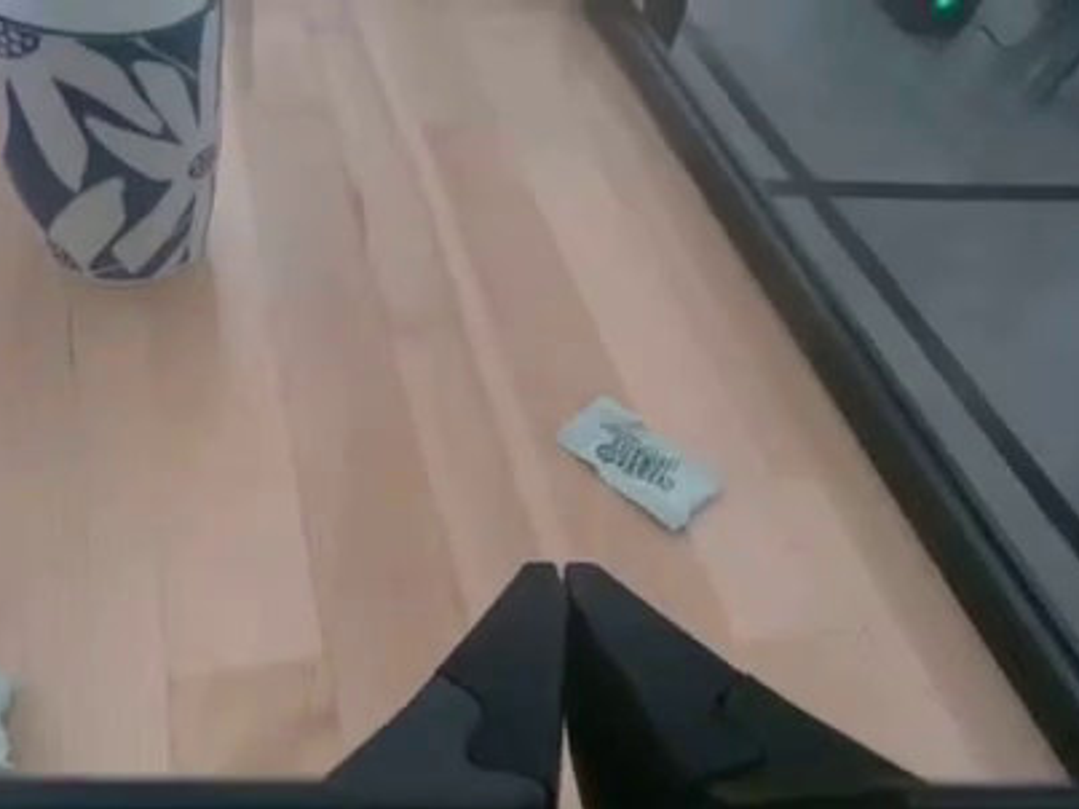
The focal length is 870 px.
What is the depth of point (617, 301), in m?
0.402
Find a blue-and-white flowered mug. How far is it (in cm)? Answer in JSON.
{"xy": [92, 68], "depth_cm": 26.6}
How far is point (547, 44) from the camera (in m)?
0.547
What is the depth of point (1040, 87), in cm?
309.5
